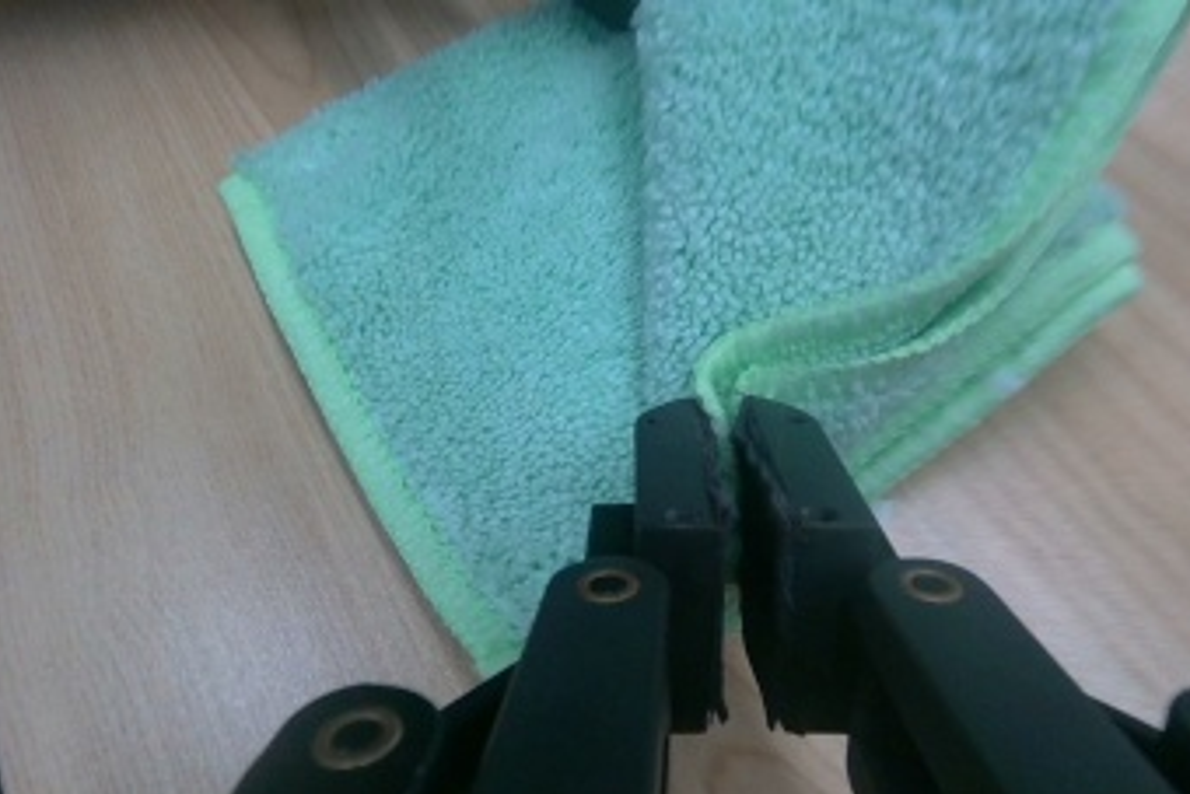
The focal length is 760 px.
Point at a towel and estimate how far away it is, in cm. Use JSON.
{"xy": [754, 197], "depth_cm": 12.3}
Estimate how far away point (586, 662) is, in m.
0.061
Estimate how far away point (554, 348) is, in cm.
13.2
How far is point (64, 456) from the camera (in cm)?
14.6
